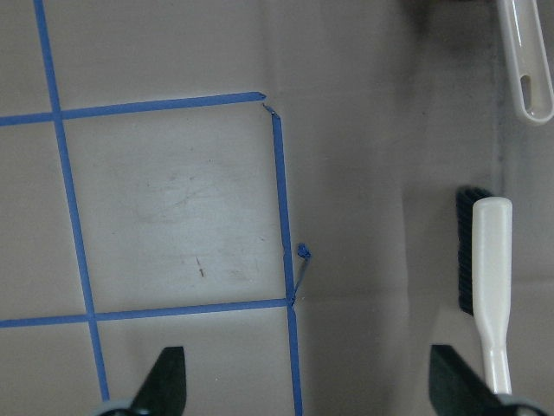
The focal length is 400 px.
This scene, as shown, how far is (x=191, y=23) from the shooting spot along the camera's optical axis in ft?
1.40

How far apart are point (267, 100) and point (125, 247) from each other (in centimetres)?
23.7

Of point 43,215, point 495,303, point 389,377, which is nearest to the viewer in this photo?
point 495,303

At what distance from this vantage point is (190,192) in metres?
0.46

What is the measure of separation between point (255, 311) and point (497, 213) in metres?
0.28

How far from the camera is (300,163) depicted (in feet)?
1.48

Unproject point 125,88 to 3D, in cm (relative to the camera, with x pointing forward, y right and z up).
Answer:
(43.9, -16.8, 13.2)

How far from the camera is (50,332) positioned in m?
0.49

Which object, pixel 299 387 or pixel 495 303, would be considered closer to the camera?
pixel 495 303

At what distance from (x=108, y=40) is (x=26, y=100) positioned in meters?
0.11

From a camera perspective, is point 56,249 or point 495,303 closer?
point 495,303

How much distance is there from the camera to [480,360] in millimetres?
489

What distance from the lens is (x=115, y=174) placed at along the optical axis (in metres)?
0.46

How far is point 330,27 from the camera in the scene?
426 mm

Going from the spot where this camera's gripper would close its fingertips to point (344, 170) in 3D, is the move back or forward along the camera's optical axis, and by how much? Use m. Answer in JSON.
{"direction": "forward", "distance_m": 0.291}

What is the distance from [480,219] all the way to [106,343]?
0.45 metres

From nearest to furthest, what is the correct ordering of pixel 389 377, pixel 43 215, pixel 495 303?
pixel 495 303 < pixel 43 215 < pixel 389 377

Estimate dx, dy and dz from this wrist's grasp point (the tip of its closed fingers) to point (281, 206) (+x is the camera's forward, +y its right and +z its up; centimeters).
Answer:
(29.9, -1.0, 6.1)

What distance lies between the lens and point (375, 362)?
1.610 feet

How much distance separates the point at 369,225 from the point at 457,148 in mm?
129

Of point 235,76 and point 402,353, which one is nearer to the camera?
point 235,76

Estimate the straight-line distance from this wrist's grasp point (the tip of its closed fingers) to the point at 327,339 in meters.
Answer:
0.34

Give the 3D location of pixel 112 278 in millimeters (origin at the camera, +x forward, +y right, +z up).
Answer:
(476, -198, -82)

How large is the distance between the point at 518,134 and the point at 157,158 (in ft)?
1.32

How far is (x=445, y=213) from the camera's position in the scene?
18.07 inches

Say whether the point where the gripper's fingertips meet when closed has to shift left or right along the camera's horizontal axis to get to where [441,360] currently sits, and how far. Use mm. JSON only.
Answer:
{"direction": "right", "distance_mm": 42}

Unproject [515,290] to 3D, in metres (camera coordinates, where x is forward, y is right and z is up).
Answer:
(0.474, 0.279, -0.096)
